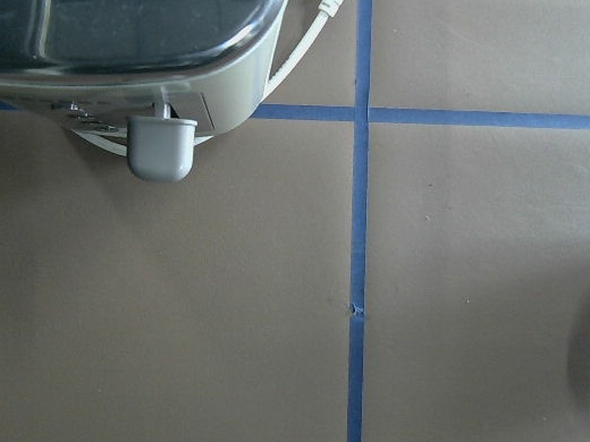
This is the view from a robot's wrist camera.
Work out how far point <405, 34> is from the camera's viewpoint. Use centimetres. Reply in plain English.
The camera is separated from point <405, 34> by 36 centimetres.
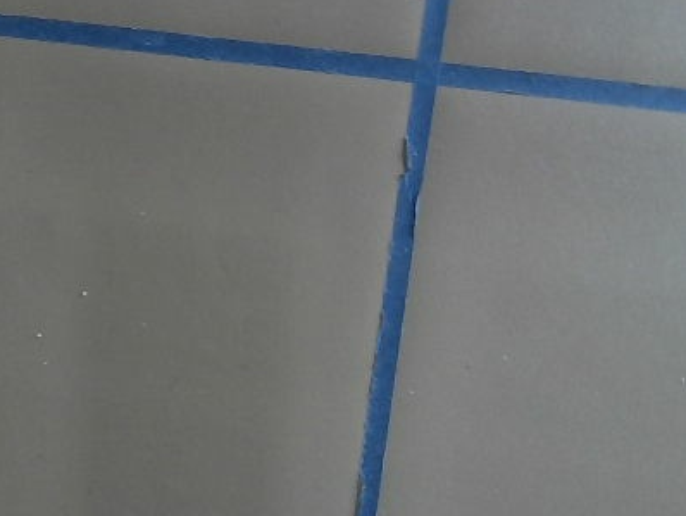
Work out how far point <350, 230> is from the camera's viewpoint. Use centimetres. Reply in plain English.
The camera is separated from point <350, 230> by 35 centimetres.
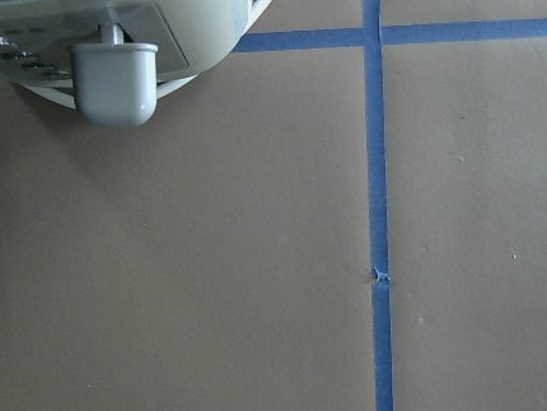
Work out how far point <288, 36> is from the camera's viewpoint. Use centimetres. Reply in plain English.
The camera is separated from point <288, 36> by 33 centimetres.
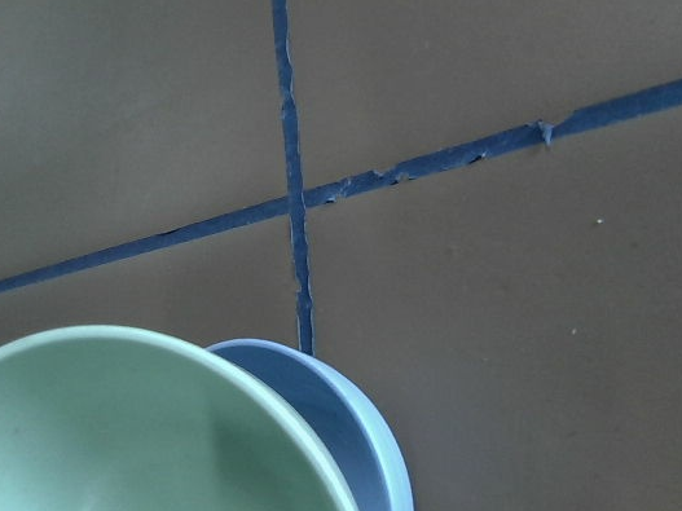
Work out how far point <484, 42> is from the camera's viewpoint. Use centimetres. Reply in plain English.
The camera is separated from point <484, 42> by 27 centimetres.
